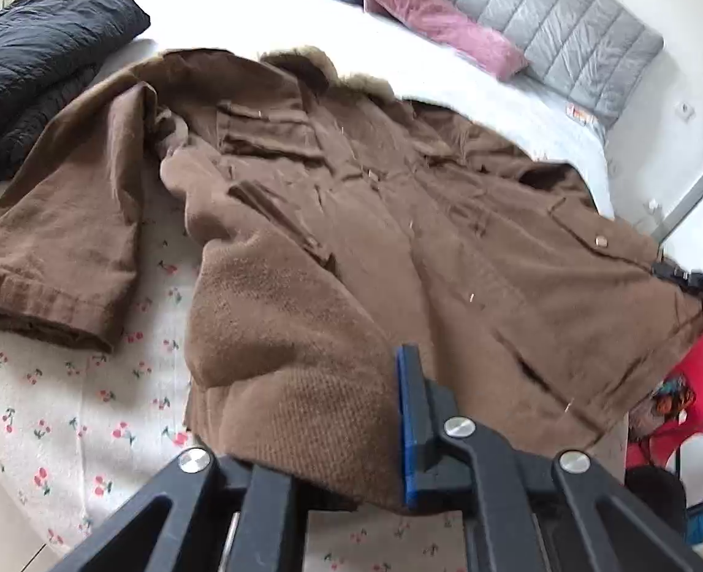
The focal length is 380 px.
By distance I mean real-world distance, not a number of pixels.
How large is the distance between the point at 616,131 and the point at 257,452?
6.862 ft

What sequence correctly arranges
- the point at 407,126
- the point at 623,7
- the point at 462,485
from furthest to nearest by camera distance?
the point at 623,7 > the point at 407,126 > the point at 462,485

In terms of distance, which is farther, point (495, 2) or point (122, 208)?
point (495, 2)

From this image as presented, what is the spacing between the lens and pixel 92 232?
255 millimetres

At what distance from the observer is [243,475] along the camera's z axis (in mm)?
72

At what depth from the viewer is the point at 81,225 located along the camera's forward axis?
253 millimetres

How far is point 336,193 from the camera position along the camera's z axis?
14.76 inches

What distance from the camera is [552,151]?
0.870 metres

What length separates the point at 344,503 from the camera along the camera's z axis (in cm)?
7.5

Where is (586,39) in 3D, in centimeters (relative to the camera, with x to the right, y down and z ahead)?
(106.5, -112.6, 121.2)

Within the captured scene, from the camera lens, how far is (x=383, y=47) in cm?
97.7

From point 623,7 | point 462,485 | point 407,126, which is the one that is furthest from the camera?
point 623,7

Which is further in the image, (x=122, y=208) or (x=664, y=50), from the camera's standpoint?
(x=664, y=50)

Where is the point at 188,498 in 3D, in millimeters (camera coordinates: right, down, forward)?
(-31, 40, 58)

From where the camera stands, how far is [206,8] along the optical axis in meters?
0.822

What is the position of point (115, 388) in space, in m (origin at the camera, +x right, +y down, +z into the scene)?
(-0.166, 0.073, 0.221)

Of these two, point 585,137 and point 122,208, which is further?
point 585,137

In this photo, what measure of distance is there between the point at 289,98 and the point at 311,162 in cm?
14.7

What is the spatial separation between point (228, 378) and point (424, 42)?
4.935ft

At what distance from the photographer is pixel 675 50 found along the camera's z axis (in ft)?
3.326

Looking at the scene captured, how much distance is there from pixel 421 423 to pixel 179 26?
3.210ft

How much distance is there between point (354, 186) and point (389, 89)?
291 millimetres

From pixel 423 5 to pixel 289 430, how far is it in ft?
5.592
